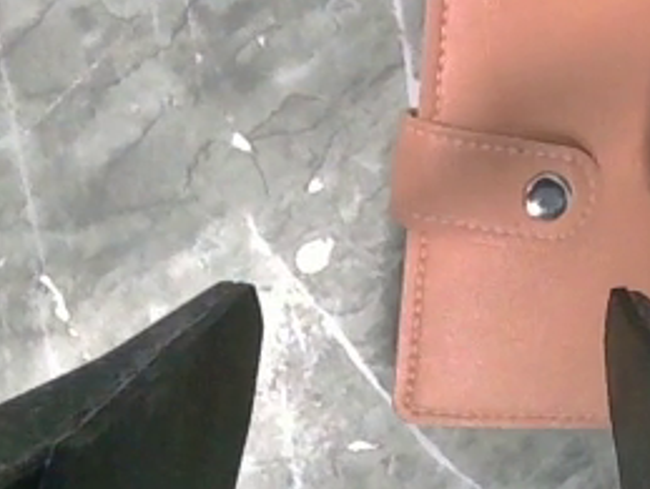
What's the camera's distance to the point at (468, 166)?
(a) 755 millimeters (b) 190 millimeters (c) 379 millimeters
b
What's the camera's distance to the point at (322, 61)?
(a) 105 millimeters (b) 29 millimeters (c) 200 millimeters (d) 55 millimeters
c
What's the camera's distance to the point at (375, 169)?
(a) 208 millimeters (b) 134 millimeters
a
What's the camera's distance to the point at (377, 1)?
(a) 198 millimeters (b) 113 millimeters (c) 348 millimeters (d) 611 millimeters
a
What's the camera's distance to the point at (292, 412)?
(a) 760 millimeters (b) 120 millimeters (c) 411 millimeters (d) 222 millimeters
d
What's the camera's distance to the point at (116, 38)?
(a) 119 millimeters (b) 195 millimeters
b
